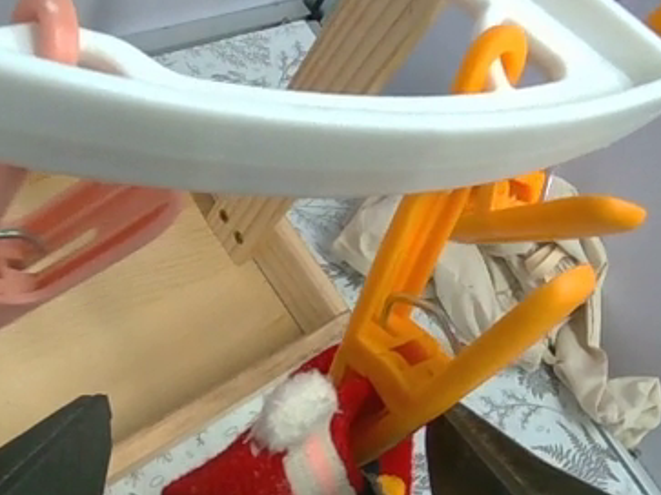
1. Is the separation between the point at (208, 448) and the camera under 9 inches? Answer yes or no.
No
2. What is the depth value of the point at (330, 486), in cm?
About 11.9 centimeters from the camera.
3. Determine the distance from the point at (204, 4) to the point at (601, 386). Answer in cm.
That's roughly 50.8 centimeters.
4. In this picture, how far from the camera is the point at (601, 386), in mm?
Roughly 702 millimeters from the viewpoint.
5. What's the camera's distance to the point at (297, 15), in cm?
It's about 82.8 centimeters away.
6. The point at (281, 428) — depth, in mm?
Estimated at 116 millimeters.
